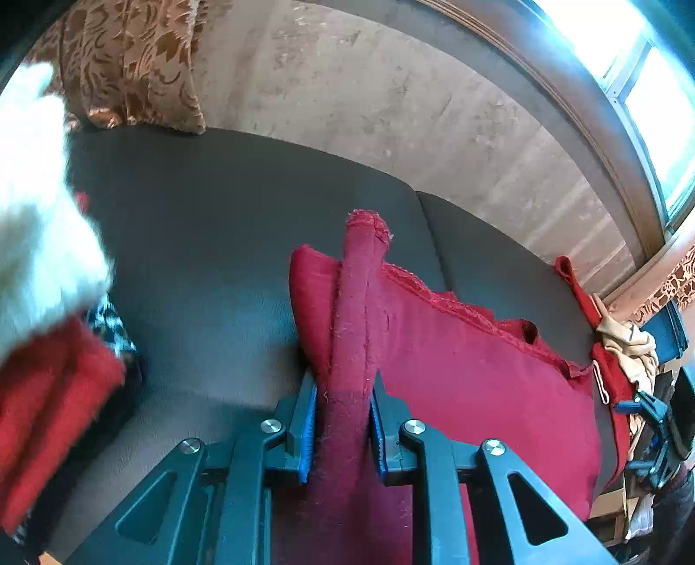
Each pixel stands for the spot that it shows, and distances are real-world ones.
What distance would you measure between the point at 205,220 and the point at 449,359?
0.24 meters

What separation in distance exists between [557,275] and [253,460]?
2.556 feet

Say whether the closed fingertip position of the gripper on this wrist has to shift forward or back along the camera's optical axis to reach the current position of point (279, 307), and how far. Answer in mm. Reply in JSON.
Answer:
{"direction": "forward", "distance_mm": 64}

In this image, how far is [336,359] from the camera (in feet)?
0.35

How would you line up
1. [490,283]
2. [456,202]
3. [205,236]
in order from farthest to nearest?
[456,202] > [490,283] > [205,236]

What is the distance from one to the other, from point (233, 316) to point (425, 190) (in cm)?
44.5

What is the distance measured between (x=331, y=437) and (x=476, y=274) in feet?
1.06

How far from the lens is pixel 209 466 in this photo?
0.06m

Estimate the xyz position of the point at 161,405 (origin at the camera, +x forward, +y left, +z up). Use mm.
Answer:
(121, 112, -64)

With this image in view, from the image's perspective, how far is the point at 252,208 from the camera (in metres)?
0.24

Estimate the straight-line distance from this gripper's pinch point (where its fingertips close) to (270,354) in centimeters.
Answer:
6.6

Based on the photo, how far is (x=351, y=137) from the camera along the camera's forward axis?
0.40 metres

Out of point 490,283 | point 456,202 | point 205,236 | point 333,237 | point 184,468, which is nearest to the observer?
point 184,468

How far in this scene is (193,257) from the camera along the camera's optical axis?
0.18 metres

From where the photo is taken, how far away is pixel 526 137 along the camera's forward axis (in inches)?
13.65

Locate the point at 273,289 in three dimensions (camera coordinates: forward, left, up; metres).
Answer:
(0.201, 0.058, 0.007)

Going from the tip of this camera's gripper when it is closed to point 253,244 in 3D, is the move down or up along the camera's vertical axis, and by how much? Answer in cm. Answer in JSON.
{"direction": "up", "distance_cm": 8.2}

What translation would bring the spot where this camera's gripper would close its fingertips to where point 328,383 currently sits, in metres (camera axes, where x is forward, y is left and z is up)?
(-0.028, 0.008, 0.001)

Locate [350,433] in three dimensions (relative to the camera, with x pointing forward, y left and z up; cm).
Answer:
(9.0, -0.1, -5.0)

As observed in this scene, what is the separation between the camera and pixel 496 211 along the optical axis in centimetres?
50.3

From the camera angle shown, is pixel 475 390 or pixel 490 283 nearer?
pixel 475 390

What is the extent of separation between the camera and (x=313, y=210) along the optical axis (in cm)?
27.2

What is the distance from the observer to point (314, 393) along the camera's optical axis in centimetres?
10.2

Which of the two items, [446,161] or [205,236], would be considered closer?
[205,236]

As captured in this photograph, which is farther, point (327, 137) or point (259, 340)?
point (327, 137)

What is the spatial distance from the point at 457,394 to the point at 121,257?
0.28 meters

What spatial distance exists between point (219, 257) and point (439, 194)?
445 mm
